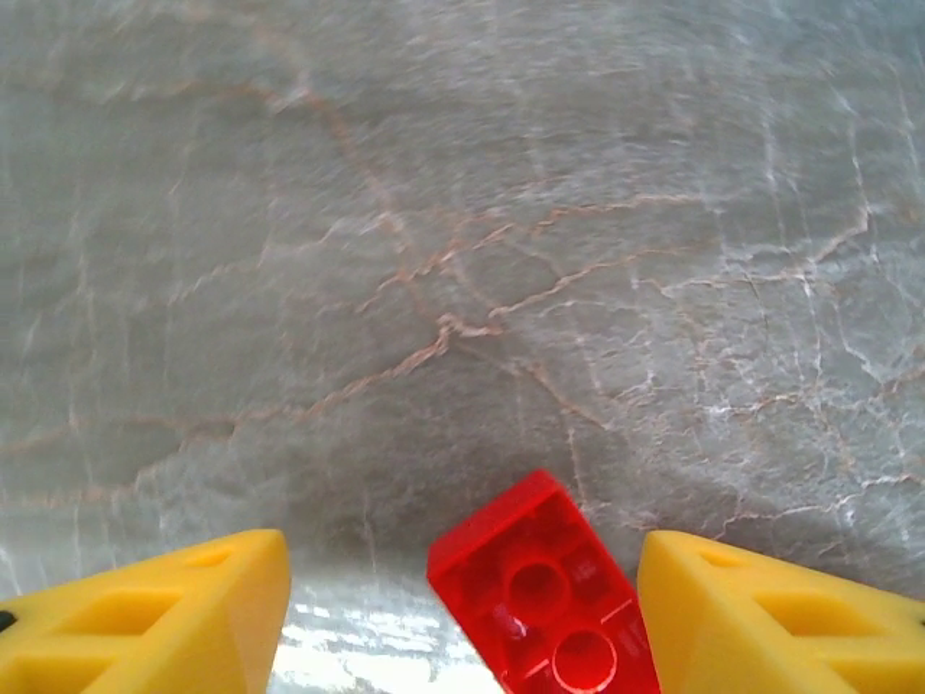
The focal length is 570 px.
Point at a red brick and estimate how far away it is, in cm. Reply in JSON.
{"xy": [542, 600], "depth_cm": 11.0}
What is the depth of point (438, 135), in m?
0.136
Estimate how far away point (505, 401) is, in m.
0.133
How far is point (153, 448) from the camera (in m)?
0.131
